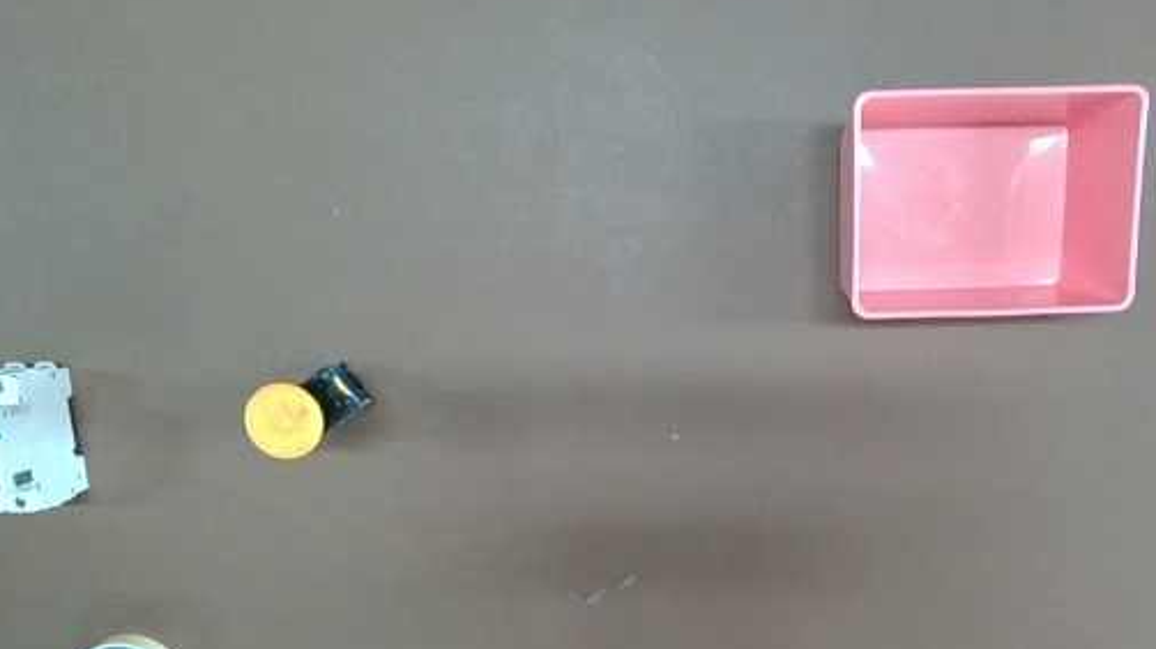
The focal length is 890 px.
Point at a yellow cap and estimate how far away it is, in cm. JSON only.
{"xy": [282, 413], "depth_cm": 44.4}
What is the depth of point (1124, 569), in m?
0.557
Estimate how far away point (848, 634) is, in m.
0.562
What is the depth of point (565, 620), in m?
0.555
